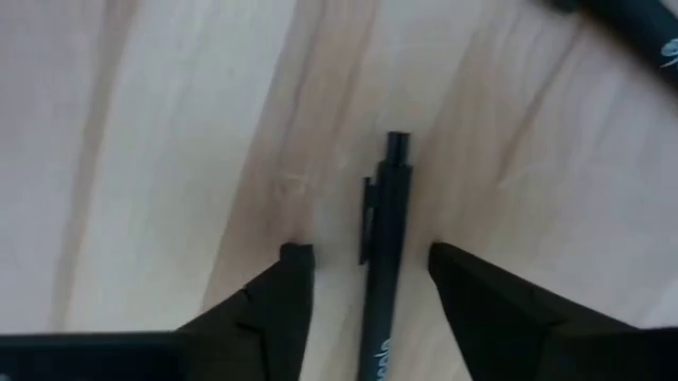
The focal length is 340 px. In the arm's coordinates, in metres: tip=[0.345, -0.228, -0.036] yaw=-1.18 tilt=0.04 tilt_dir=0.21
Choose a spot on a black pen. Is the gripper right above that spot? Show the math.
Black pen: at (384, 254)
Going straight down, the gripper lands at: (373, 253)
Error right in the picture ~ -0.001 m
Error up in the picture ~ 0.016 m
Picture right, in the arm's axes = (cos(yaw), sin(yaw)) = (cos(-1.18), sin(-1.18)) = (0.381, -0.925)
Picture up, in the arm's axes = (-sin(yaw), cos(yaw)) = (0.925, 0.381)
Move = error right * picture right + error up * picture up = -0.001 * (0.381, -0.925) + 0.016 * (0.925, 0.381) = (0.014, 0.007) m
New position = tip + move = (0.345, -0.228) + (0.014, 0.007) = (0.359, -0.221) m
Length of the move = sqrt(0.014**2 + 0.007**2) = 0.016 m
Lined up (within 0.02 m)? 0.016 < 0.02, so yes
